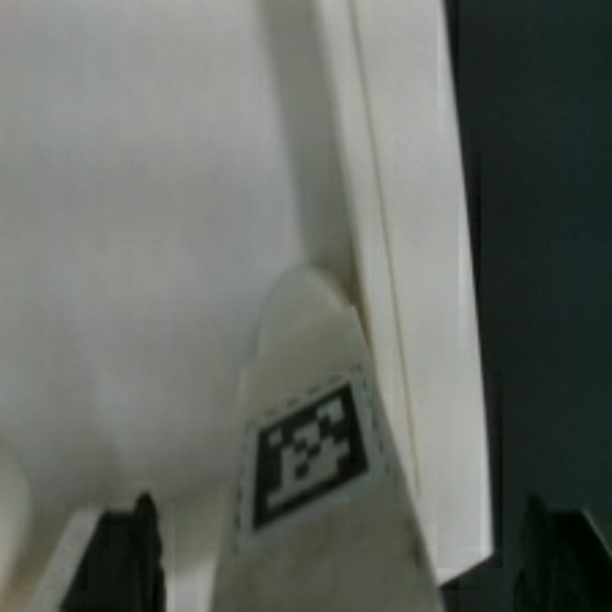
Pick the farther one: the surface at column 77, row 105 or the leg at column 315, row 452.
A) the leg at column 315, row 452
B) the surface at column 77, row 105
B
21 centimetres — is the surface at column 367, row 36 closer than that to the camera?
A) Yes
B) No
A
I want to know how far the surface at column 241, row 299 is from the camera.
A) 13.8 centimetres
B) 29.6 centimetres
A
From the surface at column 214, row 449, how far is the leg at column 315, row 452?
A) 3.7 centimetres
B) 7.4 centimetres
B
